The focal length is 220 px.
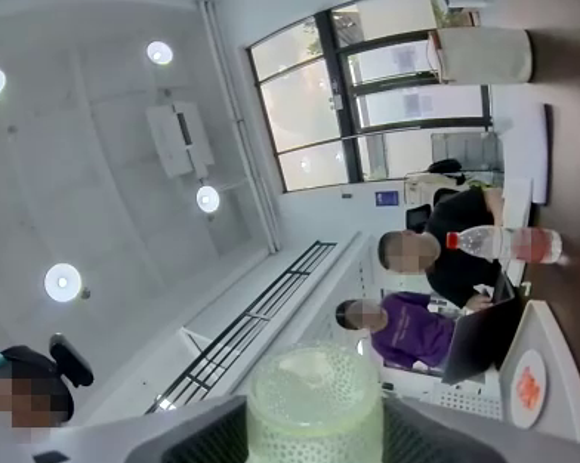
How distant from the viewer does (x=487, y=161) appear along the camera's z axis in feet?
9.059

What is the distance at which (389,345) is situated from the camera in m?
1.088

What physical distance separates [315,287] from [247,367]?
1460mm

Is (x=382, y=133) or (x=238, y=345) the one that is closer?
(x=238, y=345)

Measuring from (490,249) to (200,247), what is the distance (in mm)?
5272

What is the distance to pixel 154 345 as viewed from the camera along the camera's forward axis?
11.619 feet

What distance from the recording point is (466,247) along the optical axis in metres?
0.355

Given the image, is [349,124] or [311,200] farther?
[311,200]

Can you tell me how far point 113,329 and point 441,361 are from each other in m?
5.137

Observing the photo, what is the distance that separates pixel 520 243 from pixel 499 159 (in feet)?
12.134

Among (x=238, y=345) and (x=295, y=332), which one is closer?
(x=295, y=332)

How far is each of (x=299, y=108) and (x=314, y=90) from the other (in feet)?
1.531

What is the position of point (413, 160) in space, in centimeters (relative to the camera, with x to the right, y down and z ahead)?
(212.2, -134.5, 364.6)

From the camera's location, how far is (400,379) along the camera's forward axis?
13.111 feet

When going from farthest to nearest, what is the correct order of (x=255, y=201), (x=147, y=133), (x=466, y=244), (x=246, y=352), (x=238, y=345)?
(x=255, y=201)
(x=147, y=133)
(x=238, y=345)
(x=246, y=352)
(x=466, y=244)

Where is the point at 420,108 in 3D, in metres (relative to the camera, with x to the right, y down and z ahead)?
(2.101, -2.187, 3.332)

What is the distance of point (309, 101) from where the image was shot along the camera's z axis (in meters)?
4.326

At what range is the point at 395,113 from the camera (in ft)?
11.821

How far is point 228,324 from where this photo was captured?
3.413 metres

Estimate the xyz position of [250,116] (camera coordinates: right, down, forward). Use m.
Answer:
(-0.856, -2.488, 4.773)

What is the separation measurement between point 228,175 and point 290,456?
5538 mm

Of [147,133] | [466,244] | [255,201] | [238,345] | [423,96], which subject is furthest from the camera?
[255,201]

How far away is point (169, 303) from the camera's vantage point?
4.285m
